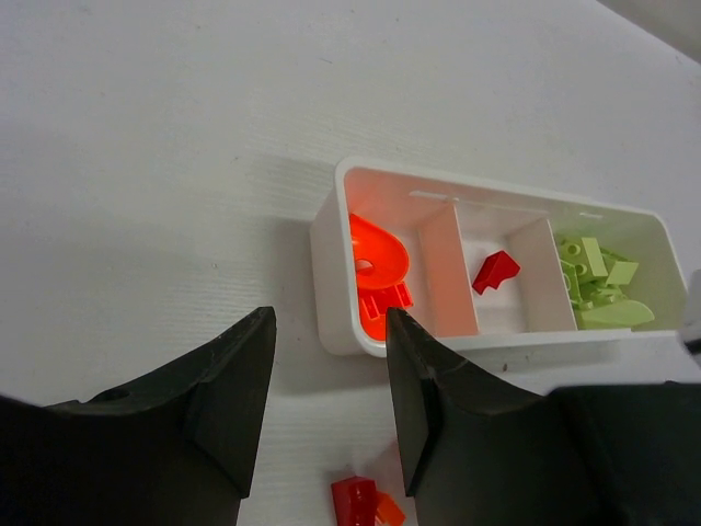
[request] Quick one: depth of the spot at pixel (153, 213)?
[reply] 8.7 inches
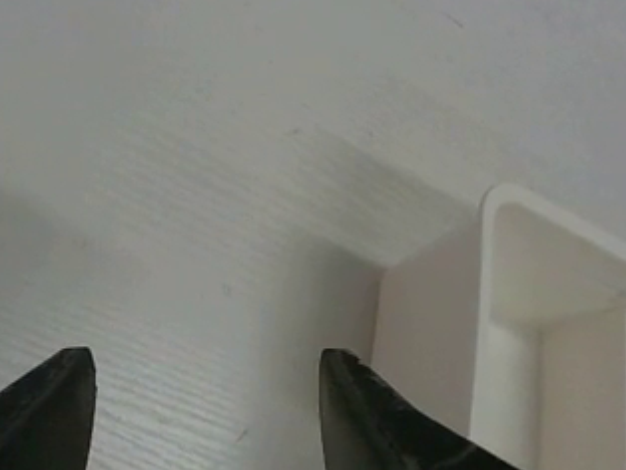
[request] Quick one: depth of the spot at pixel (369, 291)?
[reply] 10.9 inches
